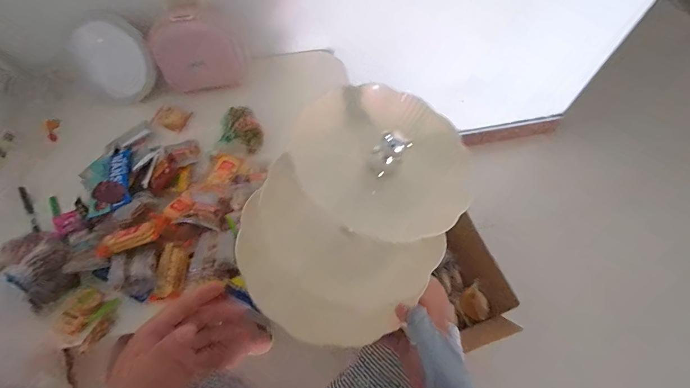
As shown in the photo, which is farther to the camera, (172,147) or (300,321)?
(172,147)

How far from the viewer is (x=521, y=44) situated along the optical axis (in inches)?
43.88

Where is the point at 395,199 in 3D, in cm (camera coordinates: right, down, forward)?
(4.4, 0.5, 30.1)

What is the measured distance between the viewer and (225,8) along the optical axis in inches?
27.81

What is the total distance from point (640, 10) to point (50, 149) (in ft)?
4.995

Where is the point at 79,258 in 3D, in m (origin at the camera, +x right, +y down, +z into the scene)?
(-0.425, 0.103, 0.554)

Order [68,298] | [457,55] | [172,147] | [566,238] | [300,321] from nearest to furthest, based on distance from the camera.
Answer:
[300,321], [68,298], [172,147], [566,238], [457,55]

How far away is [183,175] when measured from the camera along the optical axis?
0.630 metres

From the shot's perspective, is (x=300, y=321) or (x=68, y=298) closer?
(x=300, y=321)

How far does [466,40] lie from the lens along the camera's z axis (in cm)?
110.7

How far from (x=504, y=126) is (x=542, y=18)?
0.375 meters

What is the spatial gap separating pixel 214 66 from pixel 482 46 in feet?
2.775

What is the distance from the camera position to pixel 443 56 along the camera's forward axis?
1.129m

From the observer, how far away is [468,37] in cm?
110.3

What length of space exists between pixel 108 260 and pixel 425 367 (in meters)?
0.504

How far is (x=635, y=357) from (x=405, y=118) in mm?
862

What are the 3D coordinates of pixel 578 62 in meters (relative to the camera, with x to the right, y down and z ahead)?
(0.762, -0.430, 1.129)

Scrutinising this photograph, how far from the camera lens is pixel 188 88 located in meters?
0.753

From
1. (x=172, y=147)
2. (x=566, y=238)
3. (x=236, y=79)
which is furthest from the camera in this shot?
(x=566, y=238)

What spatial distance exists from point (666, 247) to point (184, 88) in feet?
3.804

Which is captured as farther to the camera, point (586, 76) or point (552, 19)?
point (586, 76)

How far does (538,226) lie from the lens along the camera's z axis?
1088 millimetres

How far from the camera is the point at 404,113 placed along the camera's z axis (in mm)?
307
